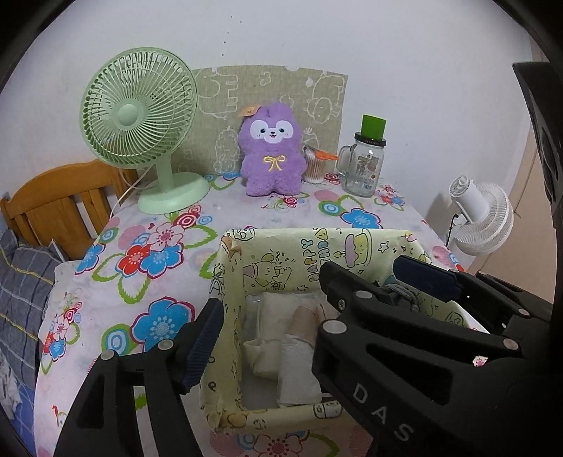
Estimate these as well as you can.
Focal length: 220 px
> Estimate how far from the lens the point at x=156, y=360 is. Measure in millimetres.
about 65 millimetres
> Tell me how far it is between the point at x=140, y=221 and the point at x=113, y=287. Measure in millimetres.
about 162 millimetres
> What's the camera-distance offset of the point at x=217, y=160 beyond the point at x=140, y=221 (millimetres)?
about 157 millimetres
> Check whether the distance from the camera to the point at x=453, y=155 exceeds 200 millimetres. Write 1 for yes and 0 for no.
1
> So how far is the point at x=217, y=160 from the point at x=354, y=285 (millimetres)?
about 521 millimetres
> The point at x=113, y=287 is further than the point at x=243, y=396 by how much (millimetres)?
about 79 millimetres
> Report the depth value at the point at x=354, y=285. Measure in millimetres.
about 95 millimetres
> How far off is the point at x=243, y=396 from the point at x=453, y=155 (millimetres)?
about 890 millimetres
